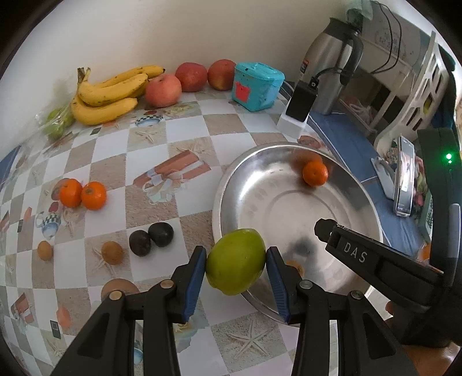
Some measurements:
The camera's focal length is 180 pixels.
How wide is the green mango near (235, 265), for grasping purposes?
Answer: 4.9 centimeters.
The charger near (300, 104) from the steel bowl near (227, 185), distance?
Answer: 19.7 centimeters.
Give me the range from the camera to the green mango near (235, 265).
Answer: 10.4 centimeters.
